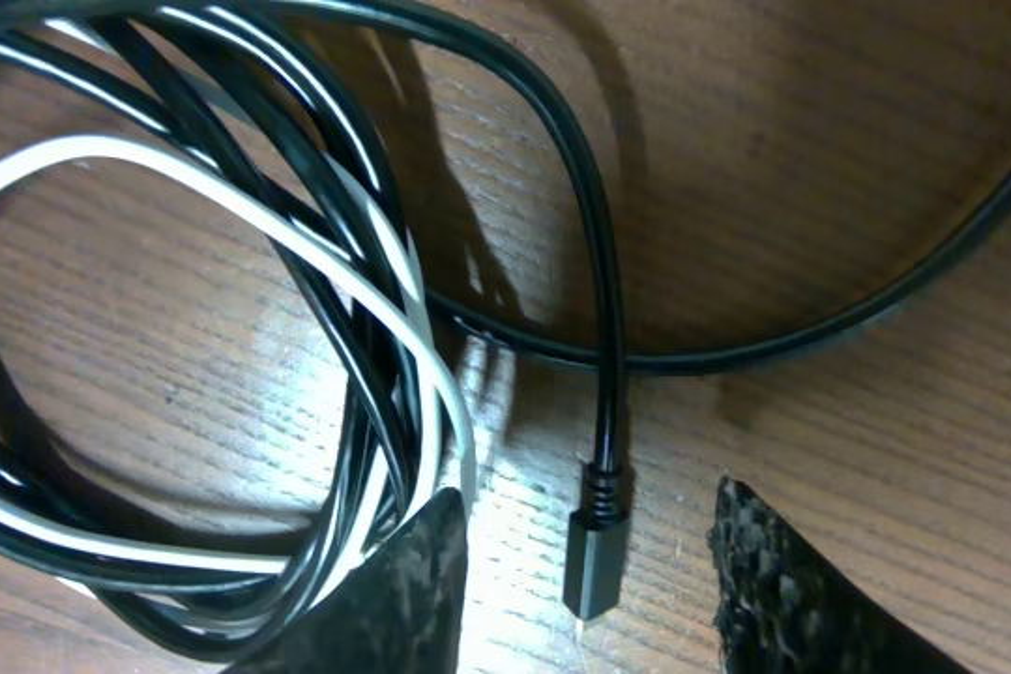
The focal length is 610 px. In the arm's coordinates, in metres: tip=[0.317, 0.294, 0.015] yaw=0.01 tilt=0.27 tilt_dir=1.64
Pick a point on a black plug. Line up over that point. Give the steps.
Black plug: pixel (598, 525)
Going straight down, the gripper lands at: (579, 520)
Offset right in the image: about 0.003 m
Offset up in the image: about -0.001 m
Image right, in the arm's axes = (cos(yaw), sin(yaw)) = (cos(0.01), sin(0.01)) = (1.000, 0.010)
Image up, in the arm's axes = (-sin(yaw), cos(yaw)) = (-0.010, 1.000)
Move = offset right * image right + offset up * image up = 0.003 * (1.000, 0.010) + (-0.001) * (-0.010, 1.000) = (0.003, -0.001) m
New position = tip + move = (0.317, 0.294) + (0.003, -0.001) = (0.320, 0.293) m
Distance to move = sqrt(0.003^2 + (-0.001)^2) = 0.003 m
Lined up before the move (within 0.02 m)? 0.003 < 0.02, so yes
